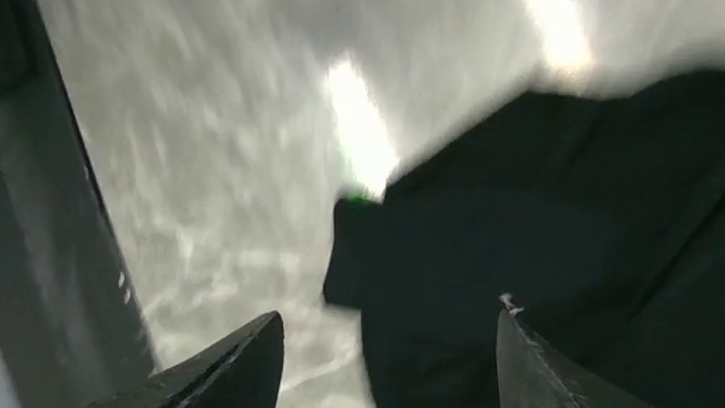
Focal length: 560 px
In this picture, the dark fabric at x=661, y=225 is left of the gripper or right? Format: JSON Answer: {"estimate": "right"}
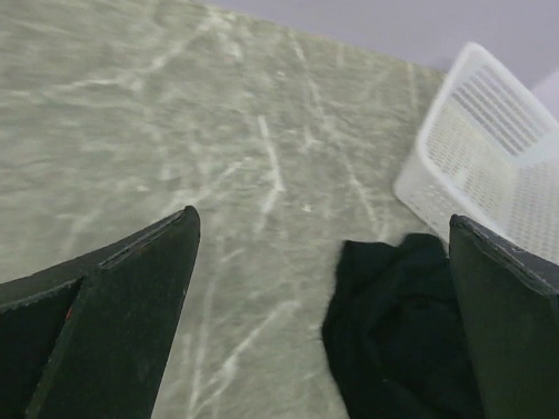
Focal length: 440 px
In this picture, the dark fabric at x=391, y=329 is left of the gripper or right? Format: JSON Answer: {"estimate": "right"}
